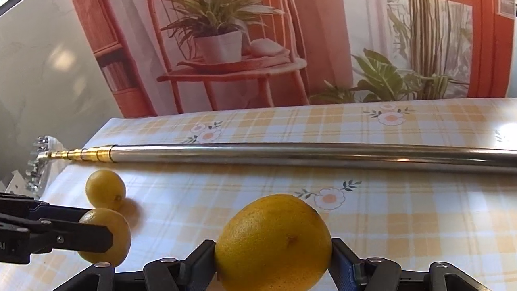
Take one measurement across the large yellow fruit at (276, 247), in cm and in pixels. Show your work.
Real size ≈ 5.1 cm
Edge pixels: (224, 287), (319, 216)
Size in the image = √((319 − 224)² + (287 − 216)²) = 119 px
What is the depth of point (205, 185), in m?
0.365
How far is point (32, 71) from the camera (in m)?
0.950
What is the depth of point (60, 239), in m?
0.151
